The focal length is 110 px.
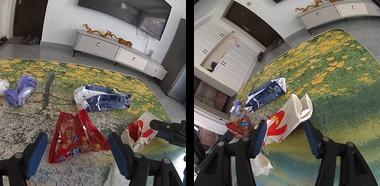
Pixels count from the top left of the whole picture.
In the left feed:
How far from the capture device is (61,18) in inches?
55.24

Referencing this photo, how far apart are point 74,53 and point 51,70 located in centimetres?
140.8

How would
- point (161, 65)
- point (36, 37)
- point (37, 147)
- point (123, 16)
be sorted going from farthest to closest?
point (161, 65)
point (36, 37)
point (123, 16)
point (37, 147)

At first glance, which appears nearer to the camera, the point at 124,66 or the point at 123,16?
the point at 123,16

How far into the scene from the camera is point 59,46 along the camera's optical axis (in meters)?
1.692

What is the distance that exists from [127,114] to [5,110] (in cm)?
25.7

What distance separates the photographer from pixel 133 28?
1.584 m

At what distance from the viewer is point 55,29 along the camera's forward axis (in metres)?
1.508

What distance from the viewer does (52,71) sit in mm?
284

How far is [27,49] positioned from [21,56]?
28.7 centimetres

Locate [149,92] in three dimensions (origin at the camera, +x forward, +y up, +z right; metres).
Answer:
(0.392, 0.008, 0.228)

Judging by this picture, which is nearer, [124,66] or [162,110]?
[162,110]

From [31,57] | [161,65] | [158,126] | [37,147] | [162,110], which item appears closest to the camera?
[37,147]

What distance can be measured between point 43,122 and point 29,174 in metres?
0.118

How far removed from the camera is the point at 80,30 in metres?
1.460

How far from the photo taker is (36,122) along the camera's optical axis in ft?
0.511

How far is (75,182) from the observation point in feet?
0.345

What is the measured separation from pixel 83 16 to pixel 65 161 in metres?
1.834

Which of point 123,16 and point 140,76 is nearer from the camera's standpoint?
point 123,16

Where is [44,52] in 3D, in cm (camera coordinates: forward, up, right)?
(146.6, 64.7, -72.1)

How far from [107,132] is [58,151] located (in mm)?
97

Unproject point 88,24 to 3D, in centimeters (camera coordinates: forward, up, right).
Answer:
(149.4, 110.8, -3.3)

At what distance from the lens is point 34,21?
5.731 ft
